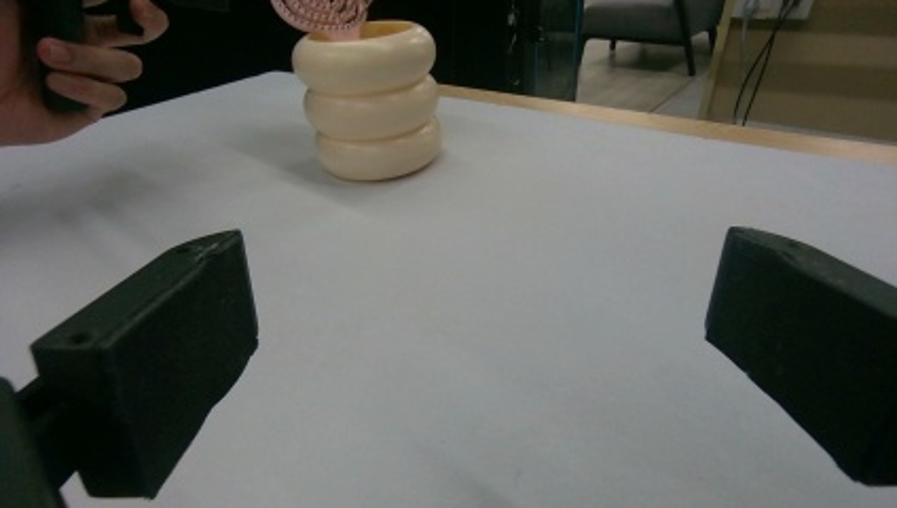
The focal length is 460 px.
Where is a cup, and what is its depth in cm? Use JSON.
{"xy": [369, 100], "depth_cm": 31.4}
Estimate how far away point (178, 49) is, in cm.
80.8
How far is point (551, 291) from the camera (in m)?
0.231
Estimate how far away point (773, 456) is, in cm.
15.3
